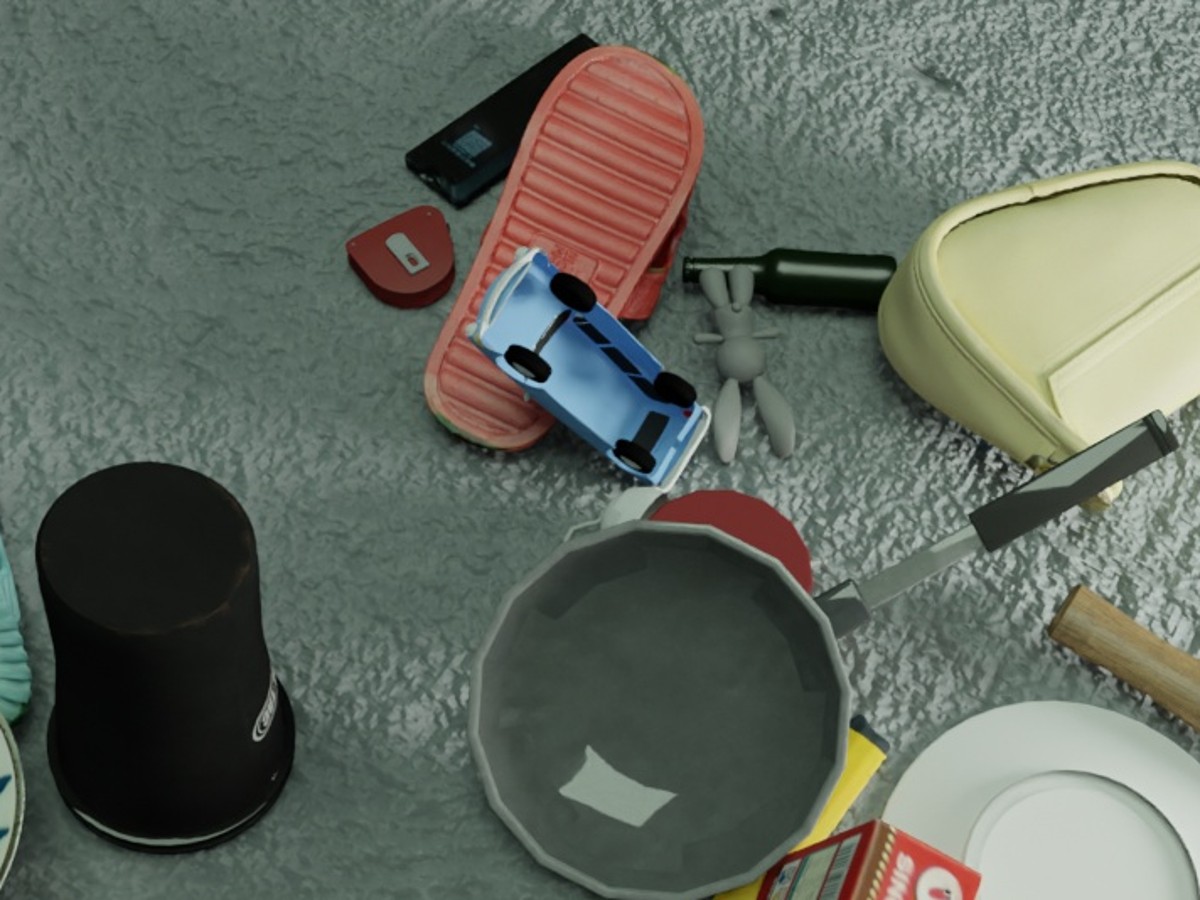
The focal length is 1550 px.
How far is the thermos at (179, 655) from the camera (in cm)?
64.0
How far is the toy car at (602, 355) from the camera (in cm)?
78.8
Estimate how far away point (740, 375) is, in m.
0.842
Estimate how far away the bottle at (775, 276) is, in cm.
89.5
